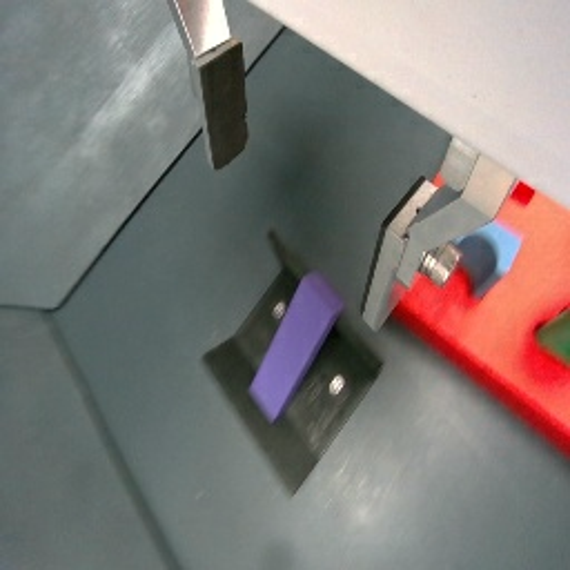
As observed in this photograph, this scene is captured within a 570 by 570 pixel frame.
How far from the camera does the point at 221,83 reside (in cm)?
14.2

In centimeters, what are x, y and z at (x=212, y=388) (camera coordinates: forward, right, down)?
(34.7, -6.6, 7.8)

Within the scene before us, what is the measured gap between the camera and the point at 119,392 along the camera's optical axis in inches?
14.46

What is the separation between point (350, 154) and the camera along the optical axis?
1.212 feet

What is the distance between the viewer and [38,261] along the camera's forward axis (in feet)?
1.258

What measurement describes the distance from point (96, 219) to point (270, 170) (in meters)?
0.202

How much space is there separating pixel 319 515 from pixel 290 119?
0.308 m

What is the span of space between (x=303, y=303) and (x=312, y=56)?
253 millimetres

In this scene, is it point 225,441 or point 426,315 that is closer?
point 426,315

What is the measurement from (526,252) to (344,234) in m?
0.154

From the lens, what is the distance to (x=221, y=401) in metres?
0.343

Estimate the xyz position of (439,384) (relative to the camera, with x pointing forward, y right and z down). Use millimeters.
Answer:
(305, 142, 66)

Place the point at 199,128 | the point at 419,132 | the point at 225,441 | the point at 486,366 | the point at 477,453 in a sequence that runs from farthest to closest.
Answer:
the point at 199,128 > the point at 419,132 > the point at 225,441 > the point at 477,453 > the point at 486,366

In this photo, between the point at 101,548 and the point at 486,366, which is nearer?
the point at 486,366

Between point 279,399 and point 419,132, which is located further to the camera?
point 419,132

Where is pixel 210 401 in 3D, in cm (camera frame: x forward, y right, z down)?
(34.5, -6.8, 8.7)

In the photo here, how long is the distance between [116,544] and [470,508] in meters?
0.303

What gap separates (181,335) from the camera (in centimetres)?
36.6

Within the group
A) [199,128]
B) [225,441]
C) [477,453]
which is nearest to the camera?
[477,453]

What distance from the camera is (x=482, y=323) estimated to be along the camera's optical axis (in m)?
0.263

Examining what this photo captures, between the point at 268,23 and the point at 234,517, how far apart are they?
40.5 centimetres

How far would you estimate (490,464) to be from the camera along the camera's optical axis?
0.934 feet

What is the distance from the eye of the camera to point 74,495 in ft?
1.031
